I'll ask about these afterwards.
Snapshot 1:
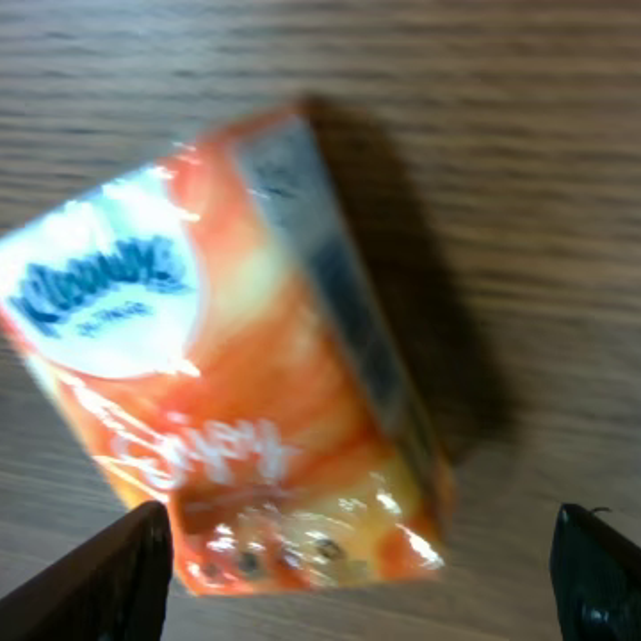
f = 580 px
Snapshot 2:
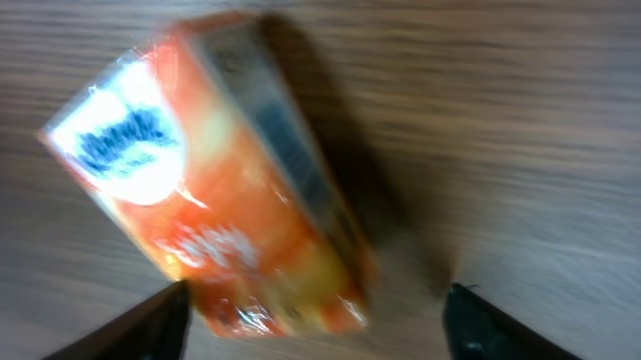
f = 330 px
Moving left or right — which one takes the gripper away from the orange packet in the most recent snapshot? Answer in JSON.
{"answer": "right"}

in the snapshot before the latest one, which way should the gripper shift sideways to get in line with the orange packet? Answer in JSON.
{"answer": "left"}

